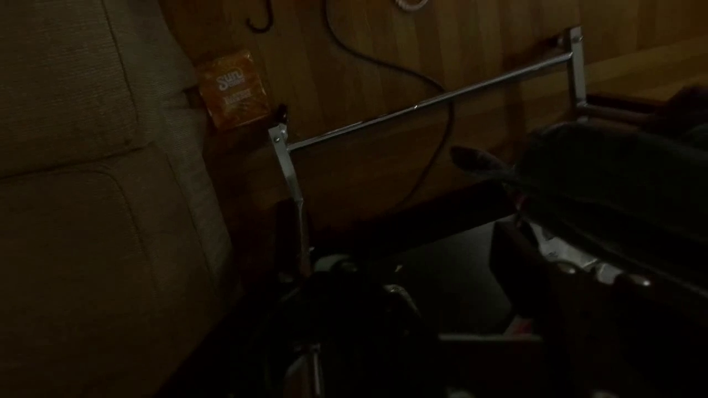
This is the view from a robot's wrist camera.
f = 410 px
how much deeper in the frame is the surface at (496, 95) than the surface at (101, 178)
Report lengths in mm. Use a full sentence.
The depth of the surface at (496, 95) exceeds that of the surface at (101, 178) by 543mm.
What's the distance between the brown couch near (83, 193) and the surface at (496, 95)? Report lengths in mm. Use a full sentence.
Taking depth into account, the brown couch near (83, 193) and the surface at (496, 95) are 930mm apart.
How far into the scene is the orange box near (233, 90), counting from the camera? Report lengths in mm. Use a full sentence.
The depth of the orange box near (233, 90) is 935mm.
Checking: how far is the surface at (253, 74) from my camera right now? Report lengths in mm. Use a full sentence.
The scene depth at the surface at (253, 74) is 932mm.
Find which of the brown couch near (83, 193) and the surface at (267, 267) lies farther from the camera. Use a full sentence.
Between the brown couch near (83, 193) and the surface at (267, 267), the greater distance from the camera belongs to the surface at (267, 267).
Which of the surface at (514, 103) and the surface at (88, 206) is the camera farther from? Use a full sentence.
From the camera's viewpoint, the farther of the surface at (514, 103) and the surface at (88, 206) is the surface at (514, 103).
